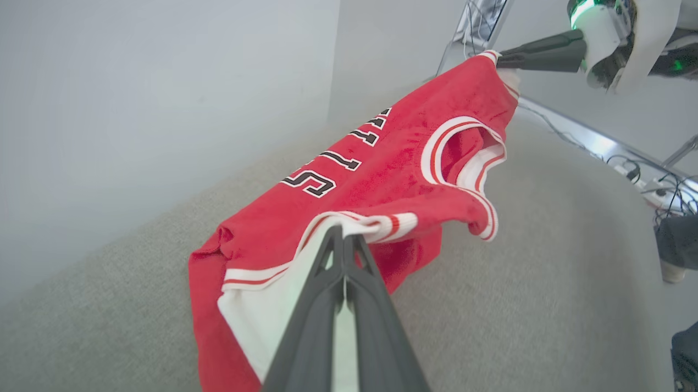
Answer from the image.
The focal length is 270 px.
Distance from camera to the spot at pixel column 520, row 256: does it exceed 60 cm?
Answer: Nope
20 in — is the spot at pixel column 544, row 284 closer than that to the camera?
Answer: Yep
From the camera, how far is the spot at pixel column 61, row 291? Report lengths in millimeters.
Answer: About 206 mm
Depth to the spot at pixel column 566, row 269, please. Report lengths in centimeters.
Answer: About 29.1 cm
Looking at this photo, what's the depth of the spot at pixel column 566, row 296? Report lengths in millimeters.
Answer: About 268 mm
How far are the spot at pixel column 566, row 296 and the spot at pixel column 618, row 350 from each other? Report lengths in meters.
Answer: About 0.061 m
